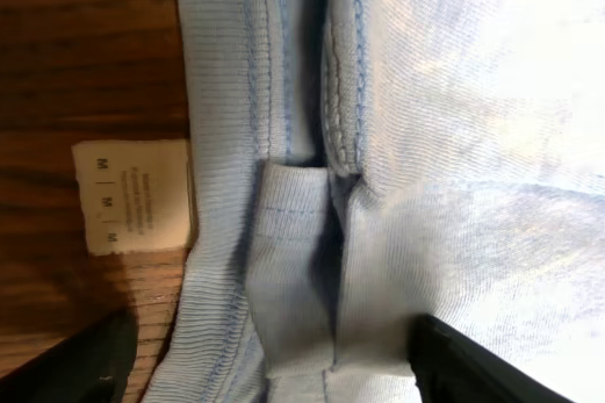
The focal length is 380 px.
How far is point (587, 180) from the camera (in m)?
0.098
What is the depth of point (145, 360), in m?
0.101
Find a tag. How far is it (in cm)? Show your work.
Position in the image: (131, 195)
Opposite edges: (80, 198), (190, 193)
Span in pixels = sqrt((190 - 80)^2 + (198 - 193)^2) = 110 px
Actual span ≈ 2.4 cm
Depth = focal length * actual span / span in pixels = 380 * 2.4 / 110 = 8.3 cm
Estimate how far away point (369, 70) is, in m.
0.074
